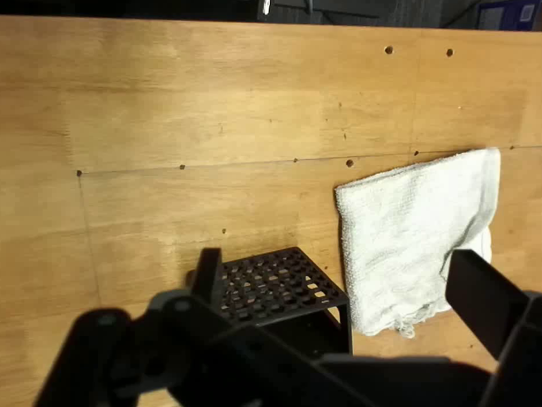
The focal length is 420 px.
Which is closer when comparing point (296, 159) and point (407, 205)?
point (296, 159)

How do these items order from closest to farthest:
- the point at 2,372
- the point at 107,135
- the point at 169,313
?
the point at 169,313, the point at 107,135, the point at 2,372

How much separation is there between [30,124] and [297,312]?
0.991 ft

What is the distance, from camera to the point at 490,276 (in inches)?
5.32

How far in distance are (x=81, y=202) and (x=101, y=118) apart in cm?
8.8

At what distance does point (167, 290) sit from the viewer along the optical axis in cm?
47.6

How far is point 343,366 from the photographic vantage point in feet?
0.306

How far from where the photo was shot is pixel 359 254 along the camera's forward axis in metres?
0.518

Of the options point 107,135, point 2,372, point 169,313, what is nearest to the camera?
point 169,313

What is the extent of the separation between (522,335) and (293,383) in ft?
0.179

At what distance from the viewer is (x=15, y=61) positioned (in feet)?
1.218

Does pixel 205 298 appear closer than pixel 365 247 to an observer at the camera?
Yes

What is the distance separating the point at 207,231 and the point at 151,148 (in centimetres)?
11.0

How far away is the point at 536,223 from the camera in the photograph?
2.044ft

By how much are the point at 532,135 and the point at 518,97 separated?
0.060m

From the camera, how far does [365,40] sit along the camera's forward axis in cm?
46.5

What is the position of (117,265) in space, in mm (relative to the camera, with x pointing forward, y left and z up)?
(452, 166, -67)

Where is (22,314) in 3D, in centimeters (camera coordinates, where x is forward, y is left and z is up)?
(43.5, 26.1, -11.7)

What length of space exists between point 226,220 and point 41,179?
191mm

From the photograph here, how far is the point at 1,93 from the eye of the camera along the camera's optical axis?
0.375 meters

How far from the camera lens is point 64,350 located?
0.095 meters

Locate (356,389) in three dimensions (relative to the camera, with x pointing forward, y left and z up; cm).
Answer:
(8.4, -1.7, -3.7)

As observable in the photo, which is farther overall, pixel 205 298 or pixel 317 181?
pixel 317 181
